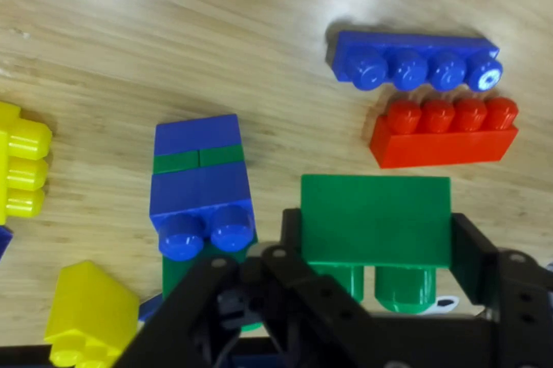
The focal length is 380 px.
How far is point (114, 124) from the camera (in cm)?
28.8
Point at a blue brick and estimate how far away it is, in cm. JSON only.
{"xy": [196, 134], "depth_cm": 28.3}
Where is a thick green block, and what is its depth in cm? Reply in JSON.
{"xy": [376, 217], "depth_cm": 15.2}
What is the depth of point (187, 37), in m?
0.254
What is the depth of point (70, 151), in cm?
29.7
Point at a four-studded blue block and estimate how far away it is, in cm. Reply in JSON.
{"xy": [405, 60], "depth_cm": 26.6}
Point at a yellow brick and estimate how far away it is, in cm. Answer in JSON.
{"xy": [94, 313], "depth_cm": 36.5}
